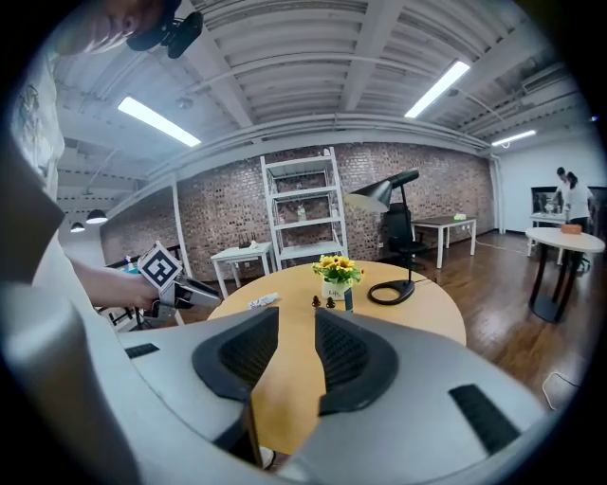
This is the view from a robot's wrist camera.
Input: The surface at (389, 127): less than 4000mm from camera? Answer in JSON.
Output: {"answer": true}
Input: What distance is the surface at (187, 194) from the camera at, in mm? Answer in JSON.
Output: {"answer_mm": 2569}
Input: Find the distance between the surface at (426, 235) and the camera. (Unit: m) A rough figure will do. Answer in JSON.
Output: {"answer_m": 2.48}
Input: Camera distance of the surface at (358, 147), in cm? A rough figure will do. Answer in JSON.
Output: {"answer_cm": 234}
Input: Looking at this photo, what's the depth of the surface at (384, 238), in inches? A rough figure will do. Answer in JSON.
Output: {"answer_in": 99}
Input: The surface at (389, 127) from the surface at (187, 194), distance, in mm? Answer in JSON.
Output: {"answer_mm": 4277}
